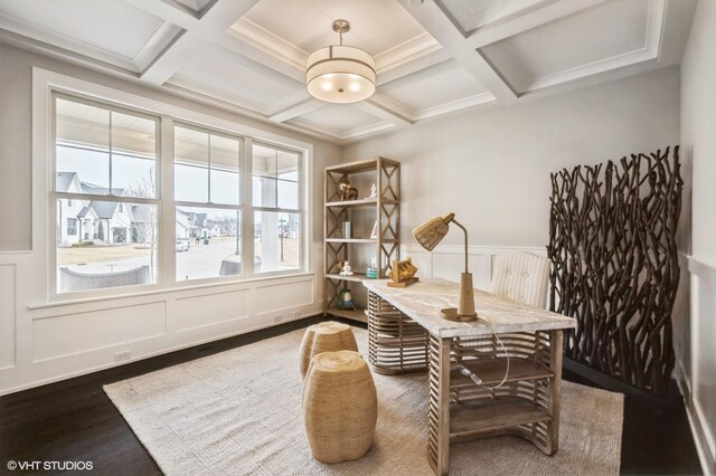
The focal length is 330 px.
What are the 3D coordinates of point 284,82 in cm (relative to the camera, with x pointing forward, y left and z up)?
(320, 71, 150)

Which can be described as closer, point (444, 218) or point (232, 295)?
point (444, 218)

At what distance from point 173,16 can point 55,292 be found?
7.91 ft

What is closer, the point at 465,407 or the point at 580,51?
the point at 465,407

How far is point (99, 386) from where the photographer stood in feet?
8.68

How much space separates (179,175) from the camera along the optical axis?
11.8ft

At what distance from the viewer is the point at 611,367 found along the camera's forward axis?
8.64 feet

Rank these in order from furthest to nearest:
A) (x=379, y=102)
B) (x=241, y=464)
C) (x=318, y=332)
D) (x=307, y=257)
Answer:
(x=307, y=257), (x=379, y=102), (x=318, y=332), (x=241, y=464)

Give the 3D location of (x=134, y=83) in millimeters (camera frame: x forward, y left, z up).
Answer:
(3154, 2118, 1470)

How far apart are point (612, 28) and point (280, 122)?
3362 millimetres

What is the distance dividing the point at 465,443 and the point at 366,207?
3.52m

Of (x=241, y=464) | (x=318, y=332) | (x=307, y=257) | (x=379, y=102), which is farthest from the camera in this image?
(x=307, y=257)

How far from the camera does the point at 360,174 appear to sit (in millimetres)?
5094

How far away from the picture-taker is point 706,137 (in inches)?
73.3

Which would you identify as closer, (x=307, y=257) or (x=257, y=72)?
(x=257, y=72)

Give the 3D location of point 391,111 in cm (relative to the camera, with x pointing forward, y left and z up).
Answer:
(385, -38, 147)

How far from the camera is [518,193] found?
360 cm

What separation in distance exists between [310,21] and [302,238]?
120 inches

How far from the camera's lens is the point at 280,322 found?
444 centimetres

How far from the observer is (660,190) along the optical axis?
7.98ft

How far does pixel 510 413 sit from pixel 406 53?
2.64 m

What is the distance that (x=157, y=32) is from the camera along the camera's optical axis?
248 centimetres

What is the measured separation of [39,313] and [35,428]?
3.23 feet
